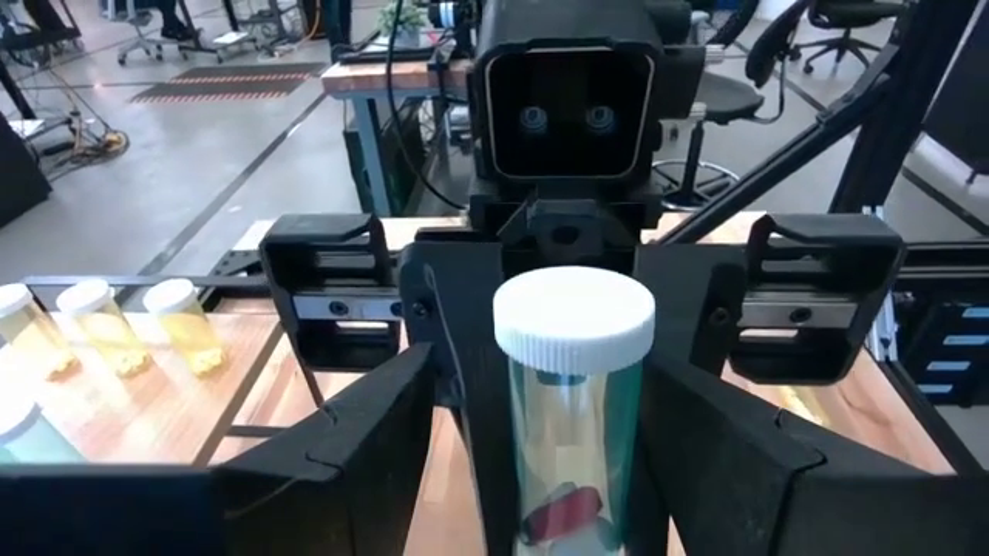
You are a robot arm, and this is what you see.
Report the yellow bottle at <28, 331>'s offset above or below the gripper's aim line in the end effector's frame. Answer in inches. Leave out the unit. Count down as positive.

3.1

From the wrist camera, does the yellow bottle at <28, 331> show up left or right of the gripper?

left

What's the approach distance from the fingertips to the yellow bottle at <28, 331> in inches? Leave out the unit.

7.1

